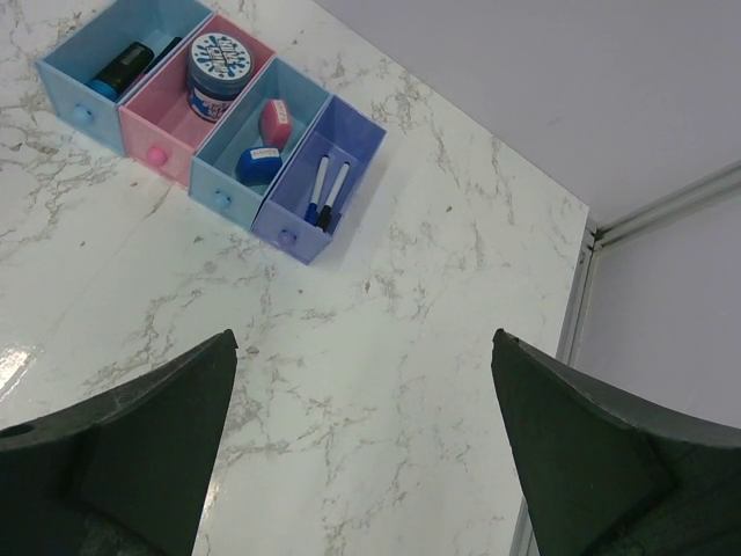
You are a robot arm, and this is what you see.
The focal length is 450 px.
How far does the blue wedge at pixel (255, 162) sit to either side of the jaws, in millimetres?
left by 112 millimetres
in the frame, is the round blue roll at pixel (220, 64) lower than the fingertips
no
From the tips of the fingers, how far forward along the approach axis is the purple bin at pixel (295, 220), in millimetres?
246 millimetres
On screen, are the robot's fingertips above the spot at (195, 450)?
yes
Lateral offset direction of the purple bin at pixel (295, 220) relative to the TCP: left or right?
left
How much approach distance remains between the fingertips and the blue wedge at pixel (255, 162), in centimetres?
31.3 centimetres
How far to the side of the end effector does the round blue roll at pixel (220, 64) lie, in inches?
left by 5.8 inches
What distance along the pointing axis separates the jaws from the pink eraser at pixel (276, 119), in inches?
14.5 inches
